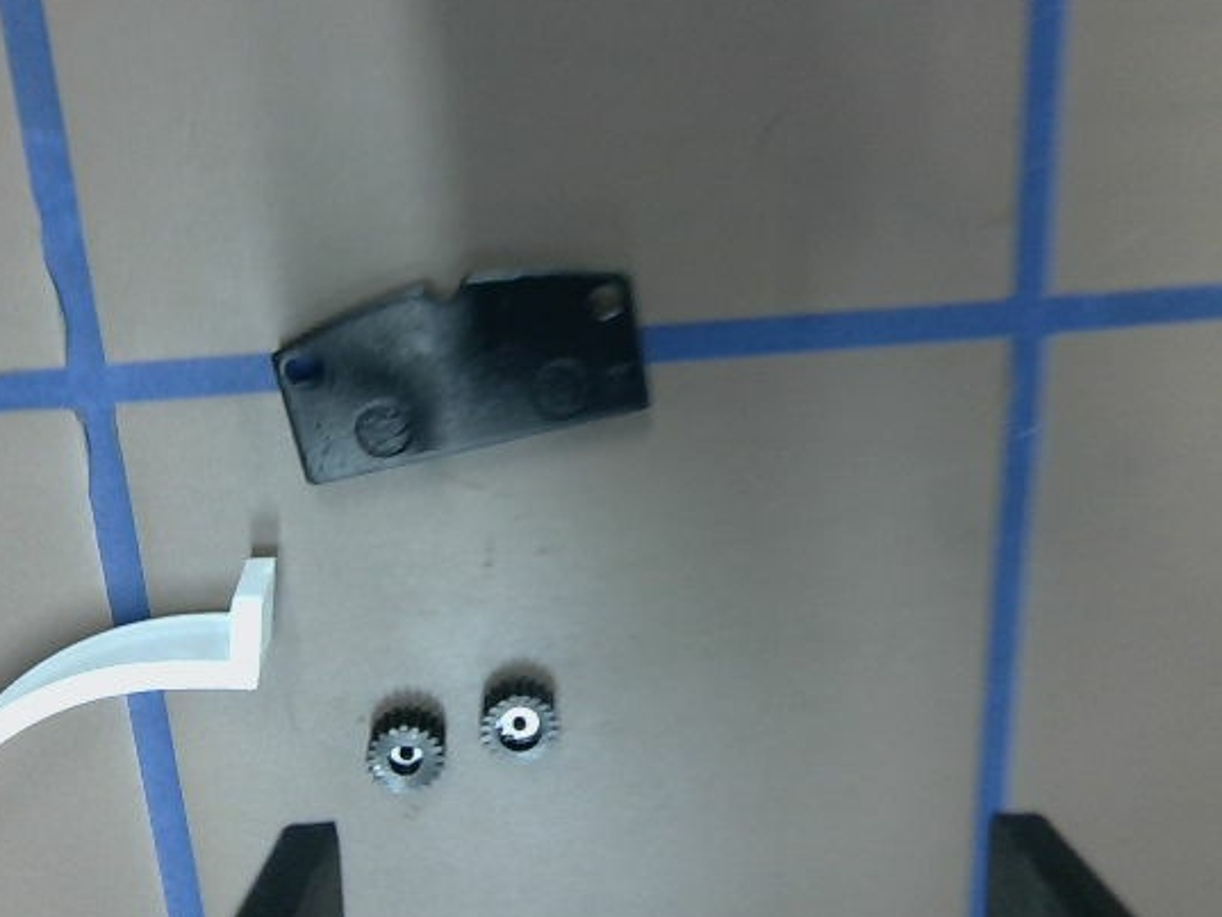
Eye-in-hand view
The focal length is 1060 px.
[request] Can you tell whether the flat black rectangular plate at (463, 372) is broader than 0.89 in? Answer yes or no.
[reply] Yes.
